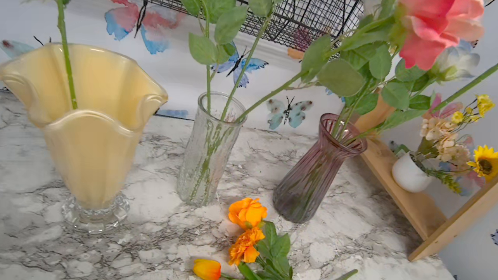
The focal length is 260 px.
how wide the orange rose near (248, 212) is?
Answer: 0.06 metres.
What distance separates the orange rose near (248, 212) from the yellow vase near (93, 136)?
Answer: 0.28 metres.
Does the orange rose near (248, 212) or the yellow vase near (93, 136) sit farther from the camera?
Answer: The orange rose.
